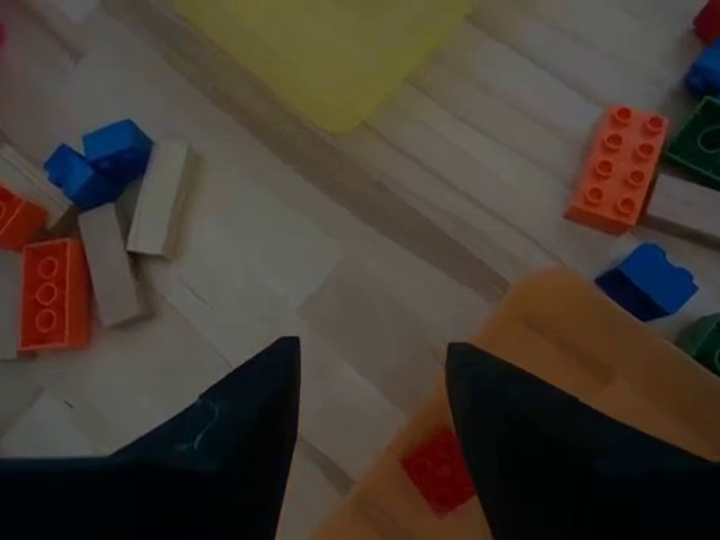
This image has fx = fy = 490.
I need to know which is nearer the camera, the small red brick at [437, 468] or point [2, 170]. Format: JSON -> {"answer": "small red brick at [437, 468]"}
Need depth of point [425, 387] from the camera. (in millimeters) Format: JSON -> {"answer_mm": 268}
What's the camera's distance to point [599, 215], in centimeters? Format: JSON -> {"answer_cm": 26.3}
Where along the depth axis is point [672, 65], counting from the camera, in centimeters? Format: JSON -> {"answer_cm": 29.6}
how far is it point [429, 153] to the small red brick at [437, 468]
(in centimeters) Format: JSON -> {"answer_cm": 17.7}
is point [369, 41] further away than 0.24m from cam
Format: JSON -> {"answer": true}
